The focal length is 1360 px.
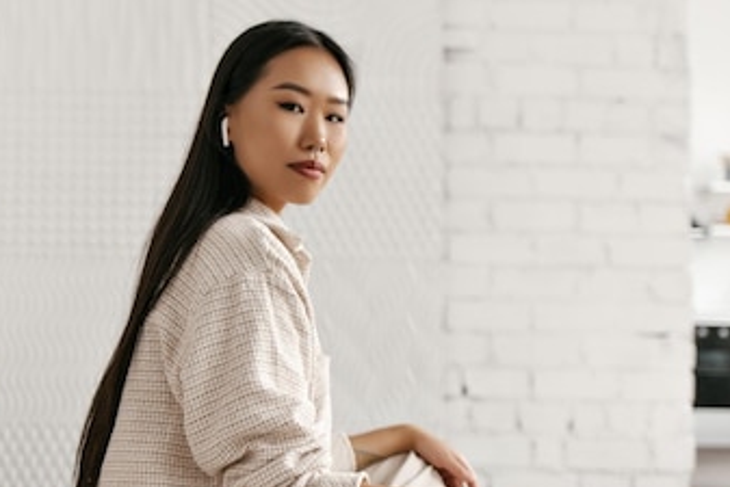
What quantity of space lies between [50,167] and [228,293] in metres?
2.99

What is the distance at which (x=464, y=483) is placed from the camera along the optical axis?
2.11 metres

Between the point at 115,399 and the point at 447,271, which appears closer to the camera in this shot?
the point at 115,399

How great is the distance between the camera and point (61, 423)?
4.42 metres

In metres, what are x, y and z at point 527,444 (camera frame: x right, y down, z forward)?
(0.55, 0.69, 4.67)

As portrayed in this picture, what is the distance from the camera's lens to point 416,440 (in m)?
2.16

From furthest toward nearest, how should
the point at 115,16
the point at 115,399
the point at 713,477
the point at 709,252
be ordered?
1. the point at 709,252
2. the point at 713,477
3. the point at 115,16
4. the point at 115,399

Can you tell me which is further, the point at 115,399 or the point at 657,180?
the point at 657,180

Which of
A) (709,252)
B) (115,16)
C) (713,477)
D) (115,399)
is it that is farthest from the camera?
(709,252)

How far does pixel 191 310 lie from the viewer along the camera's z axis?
166 centimetres

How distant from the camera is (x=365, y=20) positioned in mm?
4669

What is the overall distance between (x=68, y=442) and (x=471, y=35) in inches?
76.9

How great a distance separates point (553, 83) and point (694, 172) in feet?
16.7

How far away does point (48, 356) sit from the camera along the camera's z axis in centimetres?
443

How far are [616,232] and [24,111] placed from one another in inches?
81.2

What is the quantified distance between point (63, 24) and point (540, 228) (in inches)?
69.6

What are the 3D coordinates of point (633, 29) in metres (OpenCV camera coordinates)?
(0.93, -0.75, 4.82)

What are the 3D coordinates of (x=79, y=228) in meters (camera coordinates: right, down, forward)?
(-0.95, -0.05, 4.47)

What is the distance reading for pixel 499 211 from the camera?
15.5 ft

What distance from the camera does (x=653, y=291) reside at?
477cm

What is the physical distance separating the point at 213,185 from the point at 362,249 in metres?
2.76

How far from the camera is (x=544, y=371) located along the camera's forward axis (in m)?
4.70

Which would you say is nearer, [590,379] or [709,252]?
[590,379]
